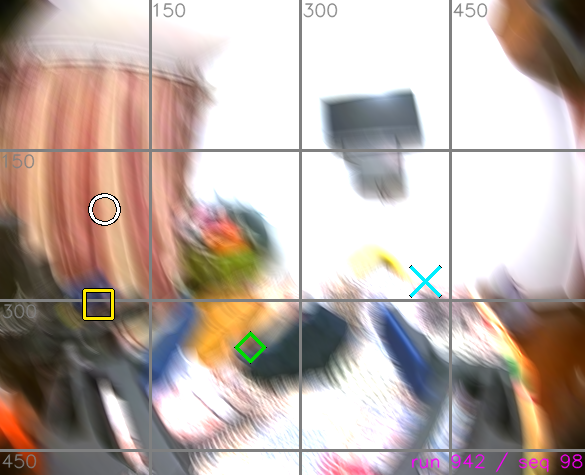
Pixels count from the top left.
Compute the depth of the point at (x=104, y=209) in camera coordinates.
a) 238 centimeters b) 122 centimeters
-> b) 122 centimeters
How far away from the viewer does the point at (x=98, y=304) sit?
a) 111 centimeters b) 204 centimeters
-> a) 111 centimeters
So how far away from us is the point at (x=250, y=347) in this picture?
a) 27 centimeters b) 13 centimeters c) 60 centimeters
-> c) 60 centimeters
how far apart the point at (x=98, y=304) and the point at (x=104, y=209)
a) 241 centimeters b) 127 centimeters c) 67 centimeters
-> c) 67 centimeters
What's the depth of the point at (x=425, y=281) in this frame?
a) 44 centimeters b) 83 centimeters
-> b) 83 centimeters
